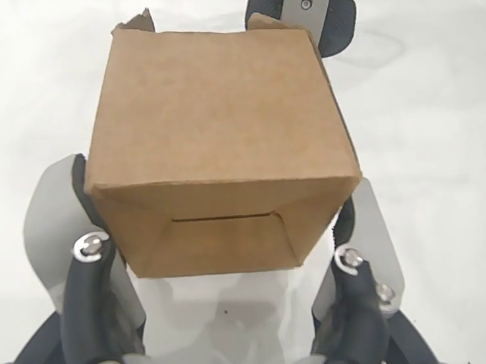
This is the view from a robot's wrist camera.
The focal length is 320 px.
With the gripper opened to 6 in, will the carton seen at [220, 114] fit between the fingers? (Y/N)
Y
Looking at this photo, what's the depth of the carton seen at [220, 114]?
The carton seen at [220, 114] appears at a camera distance of 4.0 in.
